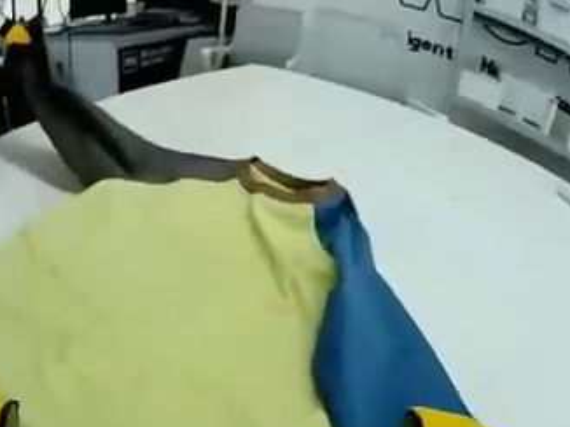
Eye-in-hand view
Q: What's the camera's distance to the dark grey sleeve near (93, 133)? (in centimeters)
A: 42 centimeters
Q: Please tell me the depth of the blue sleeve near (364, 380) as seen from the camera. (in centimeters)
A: 24 centimeters
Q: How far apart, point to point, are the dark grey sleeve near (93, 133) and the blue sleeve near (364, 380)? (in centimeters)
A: 41 centimeters
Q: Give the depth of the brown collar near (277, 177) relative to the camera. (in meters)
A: 0.46 meters
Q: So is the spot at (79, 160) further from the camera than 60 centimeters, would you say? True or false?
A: False
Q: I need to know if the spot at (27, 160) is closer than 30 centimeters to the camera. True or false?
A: False
